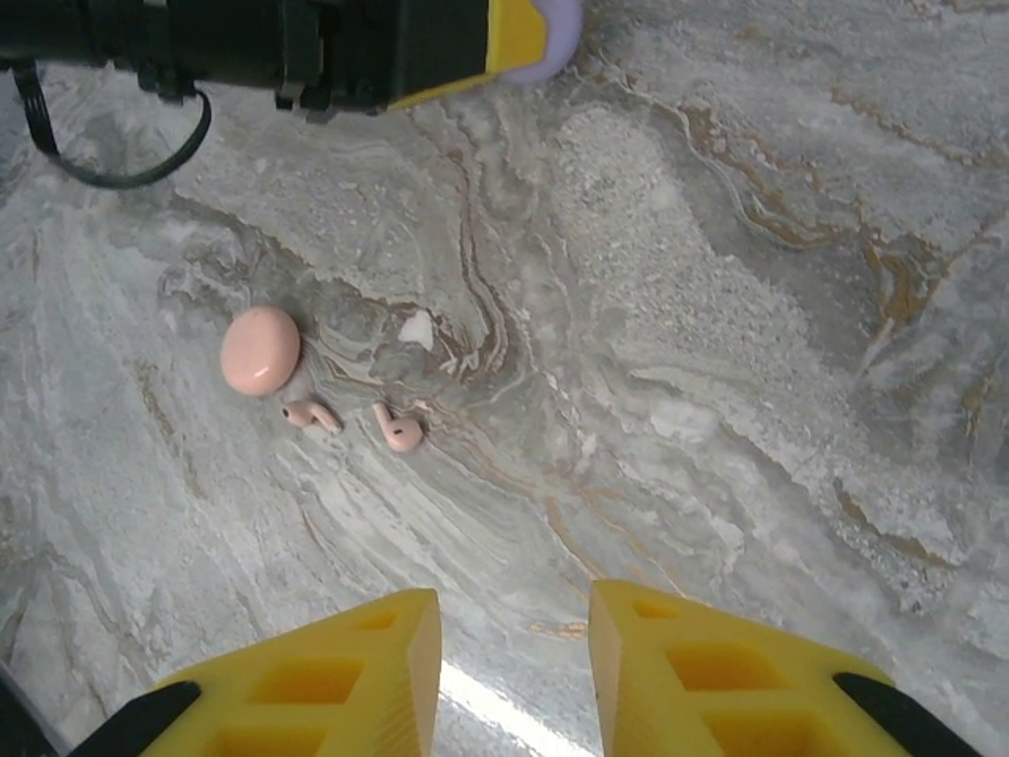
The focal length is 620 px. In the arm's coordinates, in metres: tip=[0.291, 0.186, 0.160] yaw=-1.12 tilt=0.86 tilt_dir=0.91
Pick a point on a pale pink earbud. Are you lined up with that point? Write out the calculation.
Pale pink earbud: pixel (303, 413)
Spot straight below the gripper: (699, 581)
Error right in the image ≈ -0.185 m
Error up in the image ≈ 0.079 m
Image right, in the arm's axes = (cos(yaw), sin(yaw)) = (cos(-1.12), sin(-1.12)) = (0.436, -0.900)
Image up, in the arm's axes = (-sin(yaw), cos(yaw)) = (0.900, 0.436)
Move = error right × image right + error up × image up = -0.185 × (0.436, -0.900) + 0.079 × (0.900, 0.436) = (-0.010, 0.201) m
Goal = tip + move = (0.291, 0.186) + (-0.010, 0.201) = (0.281, 0.387) m
Distance to move = √((-0.010)² + 0.201²) = 0.201 m
Lined up (within 0.02 m)? 0.201 ≥ 0.02, so no
